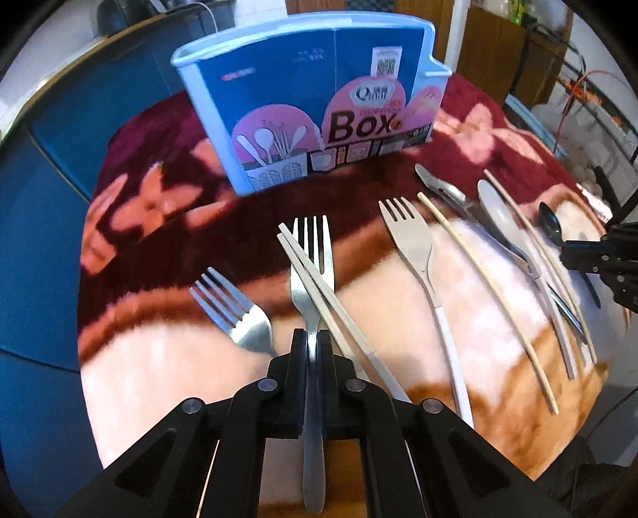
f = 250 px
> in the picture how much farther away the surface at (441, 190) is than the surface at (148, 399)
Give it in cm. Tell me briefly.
That's about 3.8 centimeters.
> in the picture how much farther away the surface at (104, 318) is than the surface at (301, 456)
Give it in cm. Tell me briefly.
That's about 3.8 centimeters.
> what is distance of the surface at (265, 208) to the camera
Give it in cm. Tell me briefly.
Somewhere near 16.2 centimeters.
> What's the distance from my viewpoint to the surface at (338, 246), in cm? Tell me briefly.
14.5 centimeters from the camera.
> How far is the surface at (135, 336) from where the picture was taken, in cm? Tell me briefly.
13.3 centimeters, roughly.
